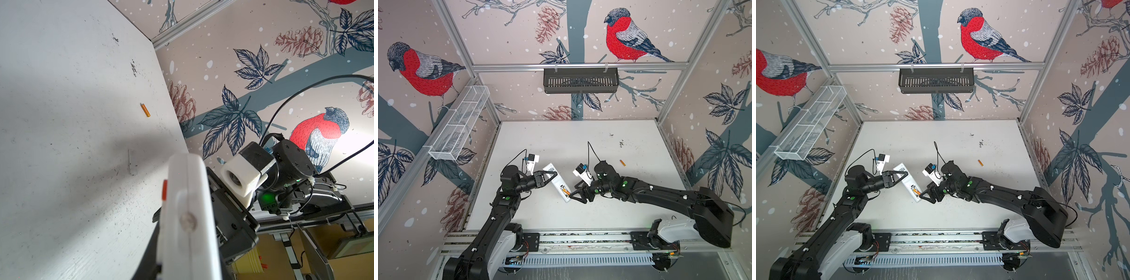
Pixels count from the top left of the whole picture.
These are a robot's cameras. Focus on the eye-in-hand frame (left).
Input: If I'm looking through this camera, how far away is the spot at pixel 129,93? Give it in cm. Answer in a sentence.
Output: In this image, the depth of the spot at pixel 129,93 is roughly 45.7 cm.
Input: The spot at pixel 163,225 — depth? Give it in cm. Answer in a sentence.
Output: The camera is separated from the spot at pixel 163,225 by 6.1 cm.
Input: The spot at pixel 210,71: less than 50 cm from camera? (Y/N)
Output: N
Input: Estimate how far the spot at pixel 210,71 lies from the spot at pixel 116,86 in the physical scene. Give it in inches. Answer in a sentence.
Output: The spot at pixel 116,86 and the spot at pixel 210,71 sit about 20.2 in from each other.
